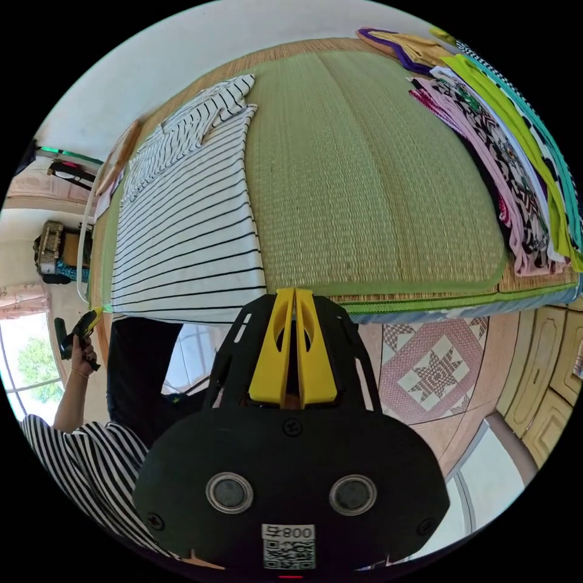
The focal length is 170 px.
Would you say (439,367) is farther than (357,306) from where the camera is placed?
Yes

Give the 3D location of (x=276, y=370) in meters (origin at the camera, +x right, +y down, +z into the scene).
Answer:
(-0.007, 0.031, 0.068)

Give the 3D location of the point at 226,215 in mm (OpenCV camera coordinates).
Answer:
(-101, -121, 229)

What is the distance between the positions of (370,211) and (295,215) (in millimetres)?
93

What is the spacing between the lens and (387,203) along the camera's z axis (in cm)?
16.6

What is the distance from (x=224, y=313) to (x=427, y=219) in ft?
0.958

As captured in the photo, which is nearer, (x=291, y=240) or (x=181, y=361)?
(x=291, y=240)

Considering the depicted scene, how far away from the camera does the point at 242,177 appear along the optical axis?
221mm

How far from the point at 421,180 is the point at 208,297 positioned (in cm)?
34.0

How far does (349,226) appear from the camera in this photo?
184 millimetres

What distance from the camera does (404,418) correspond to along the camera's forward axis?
26.08 inches

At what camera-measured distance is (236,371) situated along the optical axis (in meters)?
0.066

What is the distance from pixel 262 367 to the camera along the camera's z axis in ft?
0.225

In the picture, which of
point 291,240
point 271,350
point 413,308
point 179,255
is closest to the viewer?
point 271,350

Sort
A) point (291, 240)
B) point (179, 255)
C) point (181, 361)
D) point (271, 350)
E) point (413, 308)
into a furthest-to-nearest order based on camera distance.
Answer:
point (181, 361) > point (179, 255) > point (291, 240) > point (413, 308) > point (271, 350)

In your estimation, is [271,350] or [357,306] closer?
[271,350]

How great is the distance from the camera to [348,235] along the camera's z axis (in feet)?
0.603

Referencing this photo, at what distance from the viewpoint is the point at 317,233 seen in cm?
19.5

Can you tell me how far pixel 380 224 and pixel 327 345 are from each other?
0.164 metres

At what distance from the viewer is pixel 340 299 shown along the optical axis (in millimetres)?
189

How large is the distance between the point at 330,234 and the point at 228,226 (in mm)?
145

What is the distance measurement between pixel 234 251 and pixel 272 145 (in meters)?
0.186

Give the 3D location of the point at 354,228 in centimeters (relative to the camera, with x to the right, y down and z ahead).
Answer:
(7.0, -7.8, 18.2)
